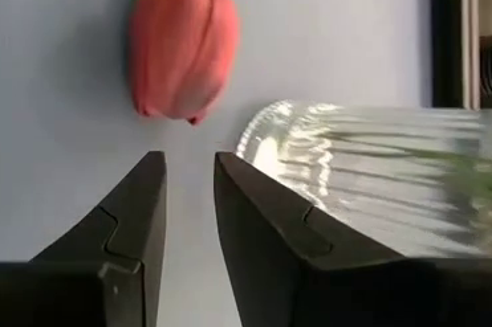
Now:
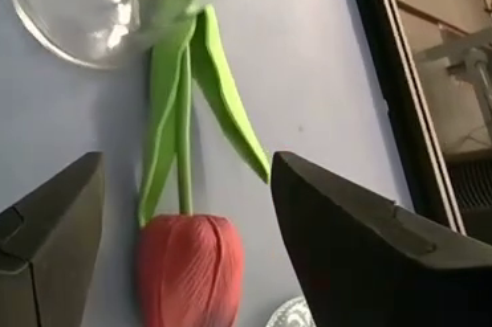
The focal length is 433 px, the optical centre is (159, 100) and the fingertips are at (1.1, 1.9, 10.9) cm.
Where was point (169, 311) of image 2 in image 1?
[154, 70]
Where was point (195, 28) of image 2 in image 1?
out of view
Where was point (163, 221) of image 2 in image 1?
out of view
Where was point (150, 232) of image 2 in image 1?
out of view
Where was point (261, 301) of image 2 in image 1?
[250, 99]
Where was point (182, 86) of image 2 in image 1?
out of view
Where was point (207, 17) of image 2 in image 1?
out of view
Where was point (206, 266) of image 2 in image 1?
[195, 29]
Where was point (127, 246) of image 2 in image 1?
[122, 15]
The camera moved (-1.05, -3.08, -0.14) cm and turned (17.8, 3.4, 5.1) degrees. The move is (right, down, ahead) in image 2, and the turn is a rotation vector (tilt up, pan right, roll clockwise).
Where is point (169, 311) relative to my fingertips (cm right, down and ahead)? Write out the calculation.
Match in image 1: (154, 70)
Lens distortion: small
Corrected for the turn = (154, 70) rotated by (-17.8, -3.4, -5.1) degrees = (131, 208)
Disparity in y = 208 - 311 = -103 px
Pixels from centre = 208 - 100 = 108 px
Depth = (focal length × move down - pixels from centre × move ahead) / disparity = (433 × (-3.08) - 108 × (-0.14)) / (-103) = (-1333.64 - (-15.12)) / (-103) = -1318.52 / (-103) = 12.8 cm
Right of the camera = (x - centre x) × depth / focal length = (169 - 159) × 12.8 / 433 = 0.3 cm
Down from the camera = (y - centre y) × depth / focal length = (311 - 100) × 12.8 / 433 = 6.2 cm
From the fingertips = (right, down, depth) - fingertips = (0.3, 6.2, 12.8) - (1.1, 1.9, 10.9) = (-0.8, 4.3, 1.9) cm
Between the fingers? no
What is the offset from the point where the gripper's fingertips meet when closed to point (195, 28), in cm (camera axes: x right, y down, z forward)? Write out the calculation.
Match in image 1: out of view, so can't triangulate
Depth ≈ 17.6 cm
Right of the camera = (x - centre x) × depth / focal length = (195 - 159) × 17.6 / 433 = 1.5 cm
Down from the camera = (y - centre y) × depth / focal length = (28 - 100) × 17.6 / 433 = -2.9 cm
From the fingertips = (right, down, depth) - fingertips = (1.5, -2.9, 17.6) - (1.1, 1.9, 10.9) = (0.4, -4.8, 6.7) cm
Between the fingers? no
